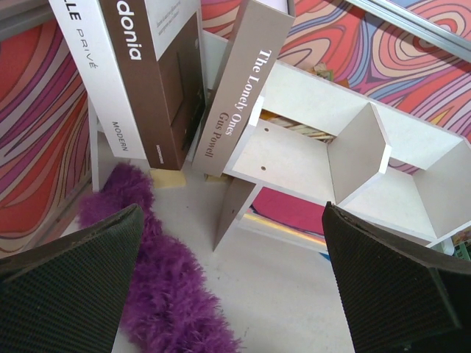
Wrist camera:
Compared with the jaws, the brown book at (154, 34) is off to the left.
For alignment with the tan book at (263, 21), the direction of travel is right.
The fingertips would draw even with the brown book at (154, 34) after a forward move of 17.4 cm.
